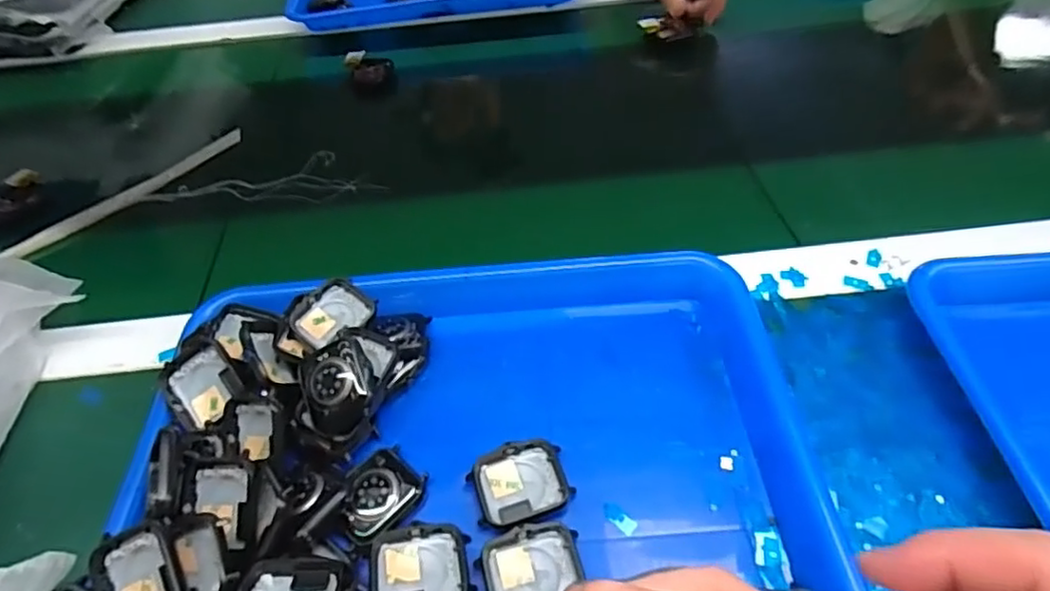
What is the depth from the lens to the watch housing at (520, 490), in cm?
31.3
